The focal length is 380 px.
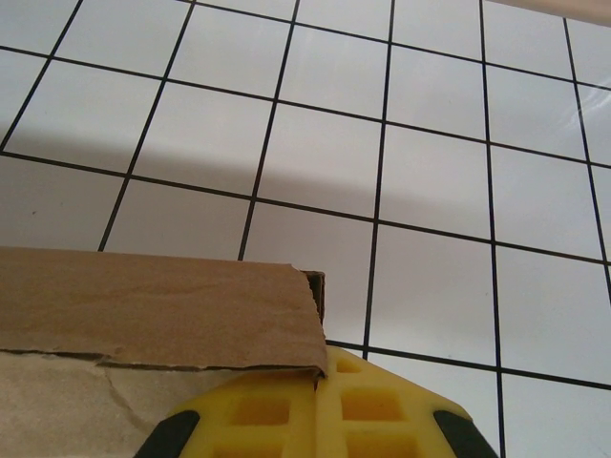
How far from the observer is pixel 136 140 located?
306mm

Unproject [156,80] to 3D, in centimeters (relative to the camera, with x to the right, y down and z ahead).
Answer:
(-13.1, -13.4, 33.0)

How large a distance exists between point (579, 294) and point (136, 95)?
0.404 meters

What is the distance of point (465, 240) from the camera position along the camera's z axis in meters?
0.307

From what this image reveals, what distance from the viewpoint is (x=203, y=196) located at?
0.295 m

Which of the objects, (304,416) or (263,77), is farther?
(263,77)

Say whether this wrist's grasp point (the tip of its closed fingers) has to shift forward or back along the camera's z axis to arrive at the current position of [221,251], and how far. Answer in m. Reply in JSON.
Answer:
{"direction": "forward", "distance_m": 0.187}

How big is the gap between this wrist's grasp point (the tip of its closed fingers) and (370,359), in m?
0.185

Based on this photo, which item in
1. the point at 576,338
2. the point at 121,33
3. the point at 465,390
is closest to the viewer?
the point at 465,390

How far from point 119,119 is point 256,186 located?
0.128 m

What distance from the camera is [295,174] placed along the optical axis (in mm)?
312

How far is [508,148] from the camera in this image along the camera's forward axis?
348 millimetres

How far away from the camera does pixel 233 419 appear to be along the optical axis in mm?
67

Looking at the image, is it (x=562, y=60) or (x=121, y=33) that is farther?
(x=562, y=60)

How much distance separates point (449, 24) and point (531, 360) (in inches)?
13.42

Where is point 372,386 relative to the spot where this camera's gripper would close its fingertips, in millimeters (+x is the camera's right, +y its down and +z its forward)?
(11, -5, -22)

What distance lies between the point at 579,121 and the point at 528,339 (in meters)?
0.234

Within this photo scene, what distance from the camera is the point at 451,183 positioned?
32.6 centimetres

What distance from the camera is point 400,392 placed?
69 mm

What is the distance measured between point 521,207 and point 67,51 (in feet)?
1.386

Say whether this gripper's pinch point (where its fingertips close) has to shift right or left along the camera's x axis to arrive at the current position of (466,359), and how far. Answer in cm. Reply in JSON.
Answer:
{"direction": "right", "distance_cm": 11.5}

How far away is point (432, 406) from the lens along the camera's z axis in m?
0.063

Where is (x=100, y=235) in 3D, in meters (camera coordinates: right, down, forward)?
(-0.150, 0.002, 0.274)

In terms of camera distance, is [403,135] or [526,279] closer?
[526,279]

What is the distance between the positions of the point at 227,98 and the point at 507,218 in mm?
263

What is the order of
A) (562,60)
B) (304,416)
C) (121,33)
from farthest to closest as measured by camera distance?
(562,60)
(121,33)
(304,416)

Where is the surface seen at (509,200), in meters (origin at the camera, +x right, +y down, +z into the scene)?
(0.178, -0.028, 0.327)
